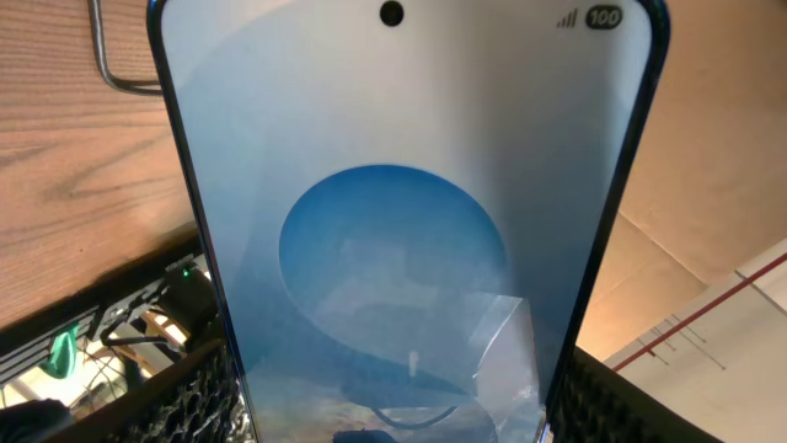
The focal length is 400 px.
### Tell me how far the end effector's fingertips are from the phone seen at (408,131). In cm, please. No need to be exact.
6

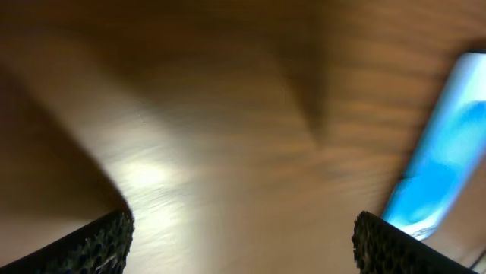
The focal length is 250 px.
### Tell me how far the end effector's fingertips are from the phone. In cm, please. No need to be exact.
16

